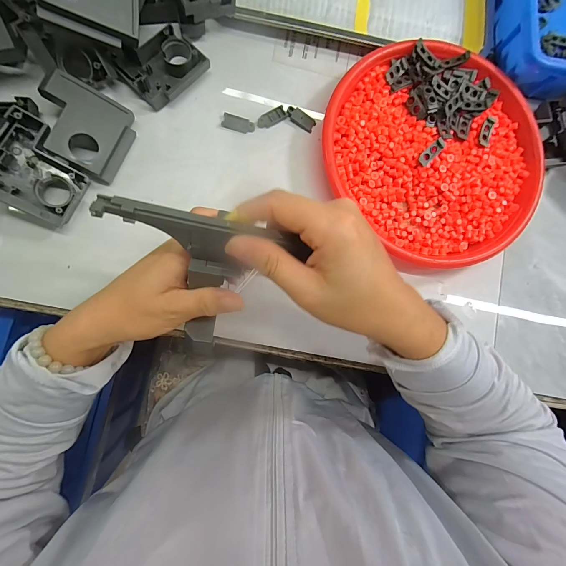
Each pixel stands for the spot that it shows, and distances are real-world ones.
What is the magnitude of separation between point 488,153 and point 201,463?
43.2cm

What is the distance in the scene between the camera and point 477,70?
34.4 cm

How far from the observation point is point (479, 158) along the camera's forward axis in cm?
34.4

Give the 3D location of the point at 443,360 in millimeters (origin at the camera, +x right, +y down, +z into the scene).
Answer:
(107, 51, 198)

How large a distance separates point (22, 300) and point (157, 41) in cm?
30.1

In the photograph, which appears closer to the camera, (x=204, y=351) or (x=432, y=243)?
(x=432, y=243)

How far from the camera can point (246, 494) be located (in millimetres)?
191

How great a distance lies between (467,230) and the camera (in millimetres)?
339

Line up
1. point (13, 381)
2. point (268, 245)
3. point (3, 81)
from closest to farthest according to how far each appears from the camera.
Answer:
point (268, 245) → point (13, 381) → point (3, 81)

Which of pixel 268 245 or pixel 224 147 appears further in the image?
pixel 224 147

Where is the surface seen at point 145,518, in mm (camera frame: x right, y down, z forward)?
(-83, 143, 180)

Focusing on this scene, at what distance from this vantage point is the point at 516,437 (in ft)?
0.77

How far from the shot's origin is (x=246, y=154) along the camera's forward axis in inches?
12.90

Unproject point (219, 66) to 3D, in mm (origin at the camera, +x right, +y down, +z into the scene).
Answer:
(-71, -242, 332)

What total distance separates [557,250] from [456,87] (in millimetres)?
236

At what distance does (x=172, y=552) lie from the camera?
16.2 cm

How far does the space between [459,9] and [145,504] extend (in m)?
0.61

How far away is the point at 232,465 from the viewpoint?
21.2 cm

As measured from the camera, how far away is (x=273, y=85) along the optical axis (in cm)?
34.3

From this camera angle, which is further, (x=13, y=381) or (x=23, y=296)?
(x=23, y=296)

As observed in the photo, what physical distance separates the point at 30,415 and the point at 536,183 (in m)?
0.53

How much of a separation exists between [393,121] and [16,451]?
0.46 metres

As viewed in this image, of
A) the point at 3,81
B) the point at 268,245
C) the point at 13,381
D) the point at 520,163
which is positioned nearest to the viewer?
the point at 268,245
